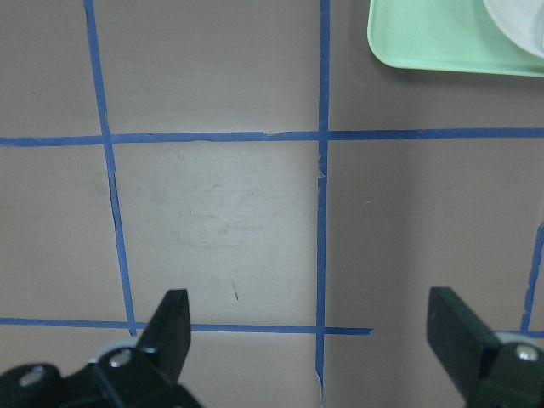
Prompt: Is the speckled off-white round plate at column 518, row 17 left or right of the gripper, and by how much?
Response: 21.1 cm to the right

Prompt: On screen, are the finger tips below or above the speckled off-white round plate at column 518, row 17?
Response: below

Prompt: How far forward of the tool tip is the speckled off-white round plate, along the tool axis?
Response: ~26.2 cm

